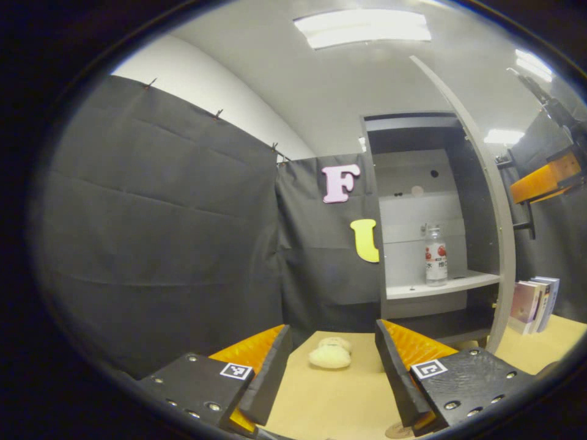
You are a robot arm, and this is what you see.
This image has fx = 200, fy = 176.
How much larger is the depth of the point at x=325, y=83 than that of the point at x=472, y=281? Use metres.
1.8 meters
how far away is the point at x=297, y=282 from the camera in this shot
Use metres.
1.4 meters
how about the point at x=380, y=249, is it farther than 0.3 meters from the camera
Yes
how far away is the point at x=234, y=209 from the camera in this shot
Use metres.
1.3 meters
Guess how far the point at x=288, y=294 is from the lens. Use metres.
1.4 meters
